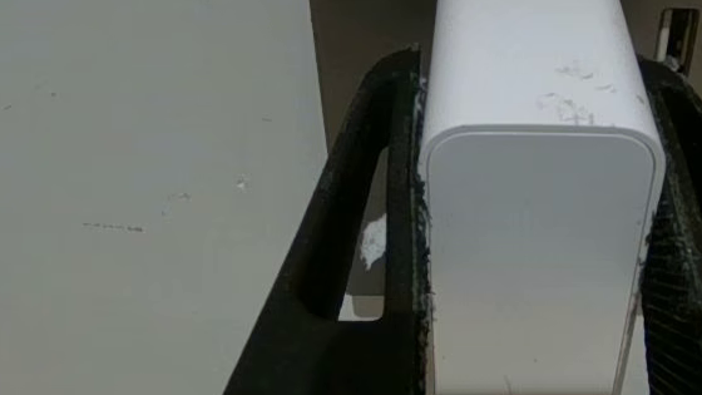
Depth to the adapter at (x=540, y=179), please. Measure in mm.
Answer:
About 96 mm.
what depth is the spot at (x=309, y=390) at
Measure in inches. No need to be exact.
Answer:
About 3 in.
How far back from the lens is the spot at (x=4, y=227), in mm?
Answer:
About 198 mm.
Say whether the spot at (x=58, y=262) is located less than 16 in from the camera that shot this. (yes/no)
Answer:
Yes.
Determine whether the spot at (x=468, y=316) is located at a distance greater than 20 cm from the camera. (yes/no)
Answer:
No.
